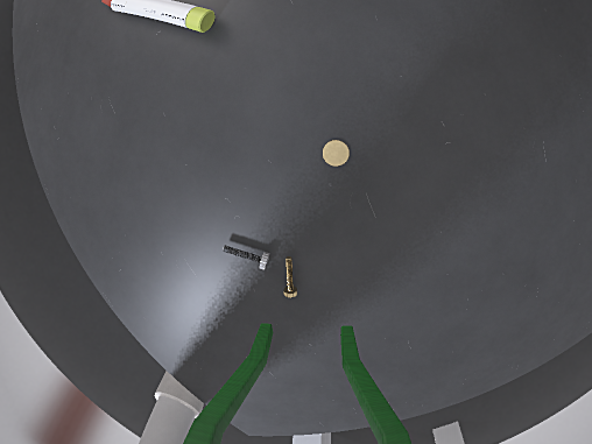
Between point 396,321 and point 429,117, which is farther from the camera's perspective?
point 396,321

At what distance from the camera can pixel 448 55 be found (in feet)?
0.433

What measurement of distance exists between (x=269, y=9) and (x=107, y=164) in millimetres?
192

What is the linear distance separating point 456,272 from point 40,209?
190.2 cm

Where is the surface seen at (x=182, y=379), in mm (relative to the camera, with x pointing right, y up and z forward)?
(-184, -238, 321)

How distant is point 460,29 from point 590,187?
0.216 metres

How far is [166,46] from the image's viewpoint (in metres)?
0.152

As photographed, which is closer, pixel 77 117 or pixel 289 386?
pixel 77 117

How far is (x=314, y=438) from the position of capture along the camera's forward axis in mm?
1174

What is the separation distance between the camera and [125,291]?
25.8 cm

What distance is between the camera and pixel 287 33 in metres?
0.143

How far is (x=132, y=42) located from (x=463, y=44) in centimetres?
26.0

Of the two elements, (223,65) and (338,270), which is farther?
(338,270)

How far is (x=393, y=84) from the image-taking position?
0.148 meters

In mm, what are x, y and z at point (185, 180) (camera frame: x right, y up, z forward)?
(-89, 34, 194)

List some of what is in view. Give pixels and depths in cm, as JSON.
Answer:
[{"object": "bolt", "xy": [248, 255], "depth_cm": 20.3}, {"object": "coin", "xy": [336, 153], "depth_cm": 17.1}, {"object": "marker", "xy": [162, 9], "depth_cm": 12.6}]

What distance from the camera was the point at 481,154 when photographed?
6.10 inches

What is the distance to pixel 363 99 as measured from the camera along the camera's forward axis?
0.156 m
